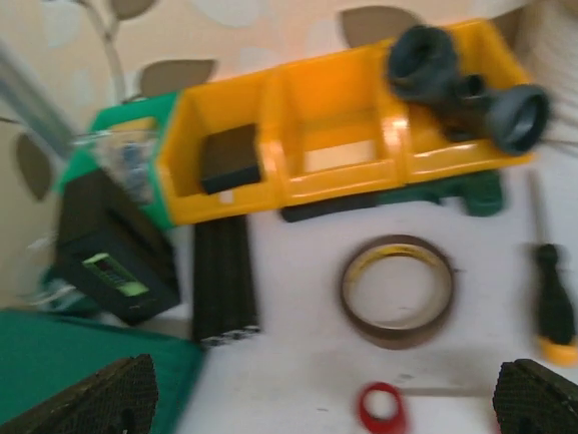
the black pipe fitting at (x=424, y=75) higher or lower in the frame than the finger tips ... higher
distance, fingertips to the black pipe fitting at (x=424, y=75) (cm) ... 30.9
